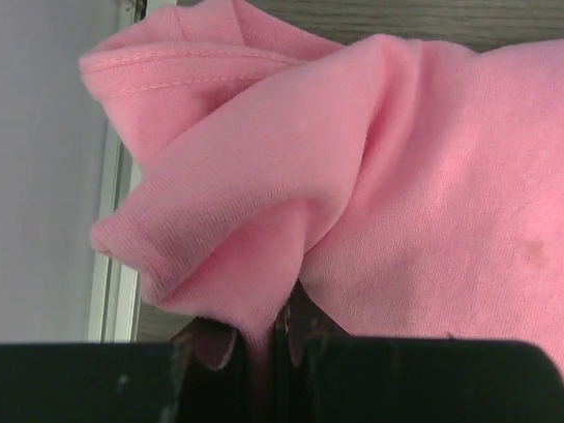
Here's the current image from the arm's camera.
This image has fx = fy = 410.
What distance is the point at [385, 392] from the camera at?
Roughly 3.1 cm.
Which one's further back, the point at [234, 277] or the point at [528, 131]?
The more distant is the point at [528, 131].
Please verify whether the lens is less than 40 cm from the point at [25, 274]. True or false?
True
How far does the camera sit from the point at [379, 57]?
The camera is 13.3 cm from the point at [379, 57].
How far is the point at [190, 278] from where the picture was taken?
Its depth is about 9.6 cm.
